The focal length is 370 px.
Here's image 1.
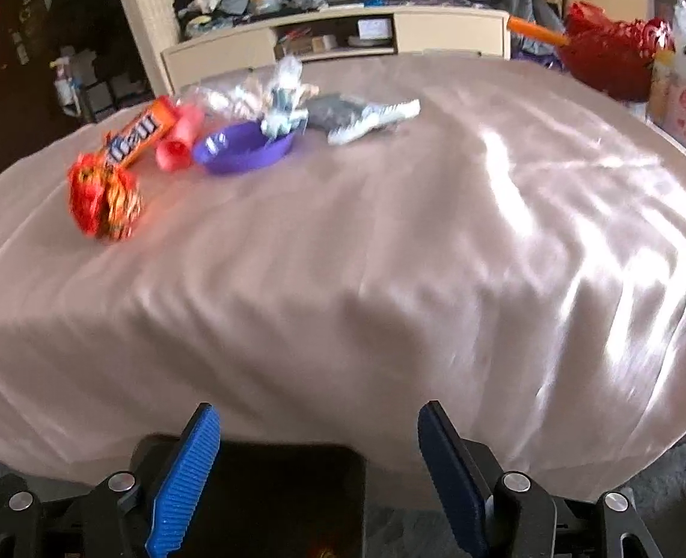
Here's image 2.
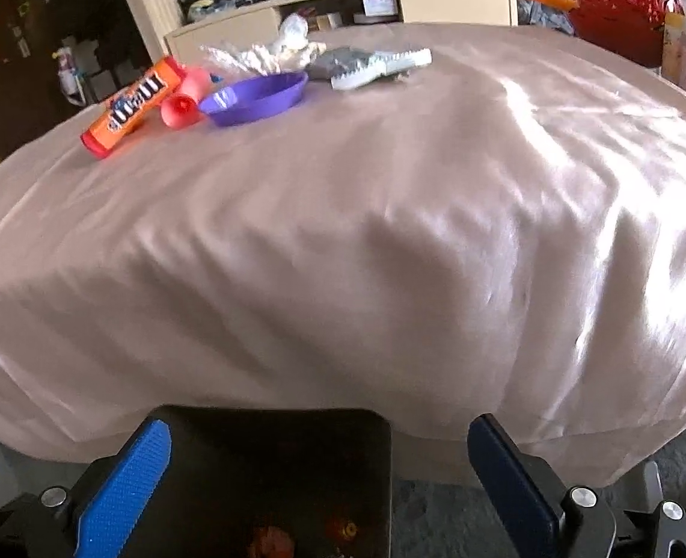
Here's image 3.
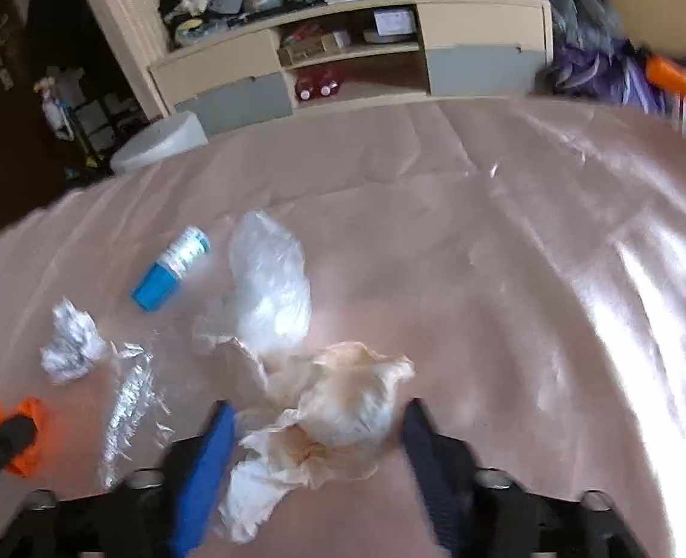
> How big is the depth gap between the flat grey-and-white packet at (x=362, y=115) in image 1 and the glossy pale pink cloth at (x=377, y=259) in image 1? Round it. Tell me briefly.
8 cm behind.
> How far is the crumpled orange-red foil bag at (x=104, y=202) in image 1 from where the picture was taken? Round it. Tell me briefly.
Estimated at 17 cm.
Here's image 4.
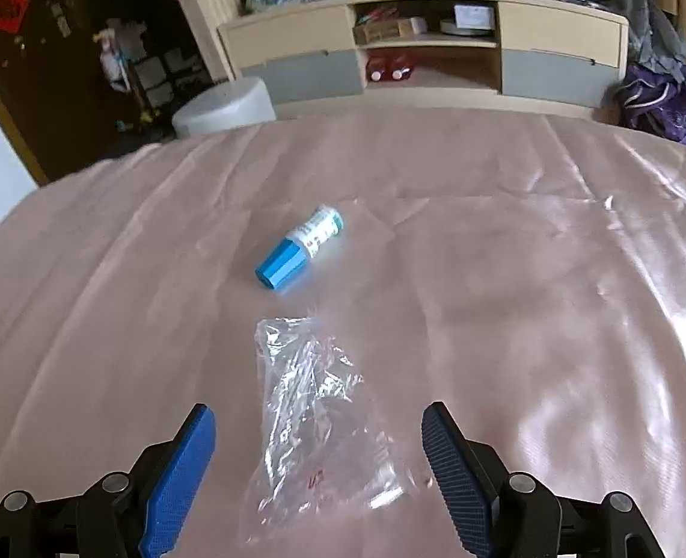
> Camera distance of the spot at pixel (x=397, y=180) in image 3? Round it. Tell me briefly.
The camera is 23 cm from the spot at pixel (x=397, y=180) in image 3.
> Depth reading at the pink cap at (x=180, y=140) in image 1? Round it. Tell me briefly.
Approximately 24 cm.
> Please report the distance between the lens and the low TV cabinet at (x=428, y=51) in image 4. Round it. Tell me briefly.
The depth is 121 cm.
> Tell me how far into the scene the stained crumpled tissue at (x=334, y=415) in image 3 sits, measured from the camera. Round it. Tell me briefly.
Somewhere near 11 cm.
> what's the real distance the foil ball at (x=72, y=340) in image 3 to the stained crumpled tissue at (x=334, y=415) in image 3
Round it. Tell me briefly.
It's about 14 cm.
